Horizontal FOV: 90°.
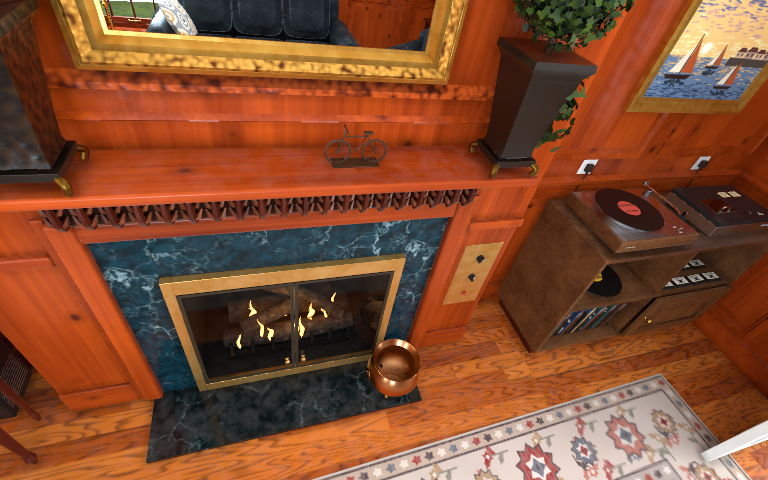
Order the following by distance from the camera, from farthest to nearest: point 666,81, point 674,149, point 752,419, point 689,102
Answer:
point 752,419, point 674,149, point 689,102, point 666,81

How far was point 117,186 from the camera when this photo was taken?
831mm

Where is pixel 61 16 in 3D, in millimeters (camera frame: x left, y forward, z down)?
(586, 697, -406)

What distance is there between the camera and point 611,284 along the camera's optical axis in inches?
77.55

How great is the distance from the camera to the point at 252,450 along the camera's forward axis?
5.235ft

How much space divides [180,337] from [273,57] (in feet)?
3.543

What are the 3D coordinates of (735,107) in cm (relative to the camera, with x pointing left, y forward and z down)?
(-163.0, 177.9, -61.5)

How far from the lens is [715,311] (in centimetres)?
240.0

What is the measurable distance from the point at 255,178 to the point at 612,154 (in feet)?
5.467

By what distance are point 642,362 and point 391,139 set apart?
2.101 metres

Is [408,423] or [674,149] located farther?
[674,149]

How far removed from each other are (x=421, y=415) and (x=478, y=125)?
52.82 inches

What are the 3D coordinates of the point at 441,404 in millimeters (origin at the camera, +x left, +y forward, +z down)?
(-279, 1862, 799)

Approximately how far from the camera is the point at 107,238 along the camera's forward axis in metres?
1.048

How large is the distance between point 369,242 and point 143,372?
1034 mm

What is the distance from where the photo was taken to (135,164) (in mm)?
895

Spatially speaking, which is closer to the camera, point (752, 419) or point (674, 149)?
point (674, 149)

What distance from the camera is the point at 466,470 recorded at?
1659mm

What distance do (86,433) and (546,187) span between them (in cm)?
224.7

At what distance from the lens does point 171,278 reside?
1238mm

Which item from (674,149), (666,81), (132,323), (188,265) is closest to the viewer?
(188,265)

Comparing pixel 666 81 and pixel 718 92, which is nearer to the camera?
pixel 666 81

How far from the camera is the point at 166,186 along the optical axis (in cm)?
85.5
